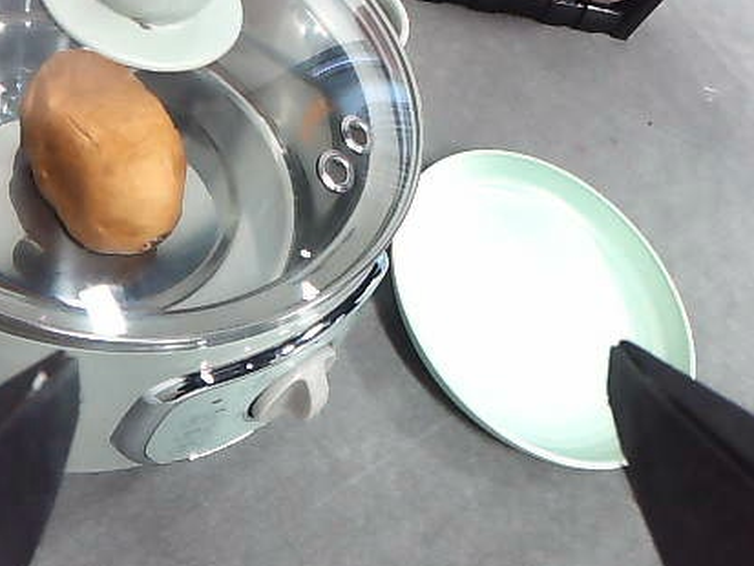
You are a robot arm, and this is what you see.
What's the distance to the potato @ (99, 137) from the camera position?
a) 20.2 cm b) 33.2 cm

b

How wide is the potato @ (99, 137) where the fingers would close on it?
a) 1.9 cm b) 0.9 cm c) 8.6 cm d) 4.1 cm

c

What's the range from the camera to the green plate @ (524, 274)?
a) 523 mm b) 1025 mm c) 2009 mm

a

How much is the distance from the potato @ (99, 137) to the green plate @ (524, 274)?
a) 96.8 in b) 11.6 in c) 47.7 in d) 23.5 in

b

